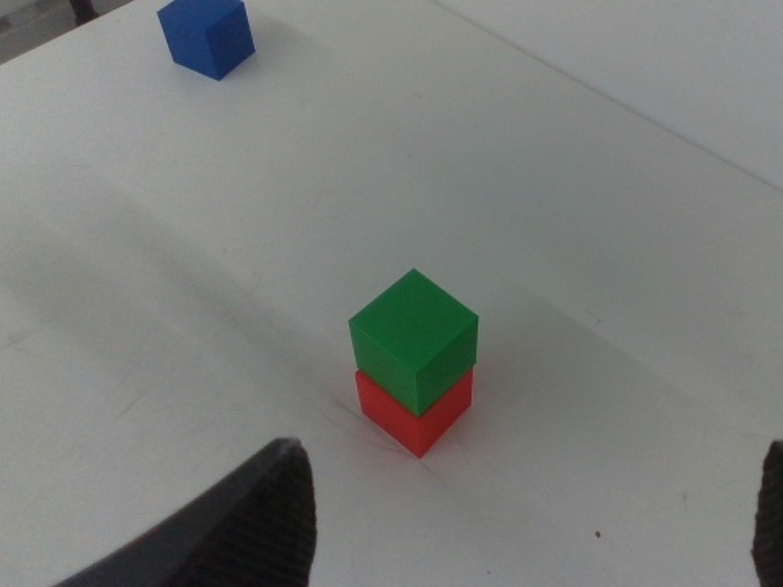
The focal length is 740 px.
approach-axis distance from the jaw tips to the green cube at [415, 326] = 256 mm
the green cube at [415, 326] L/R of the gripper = Left
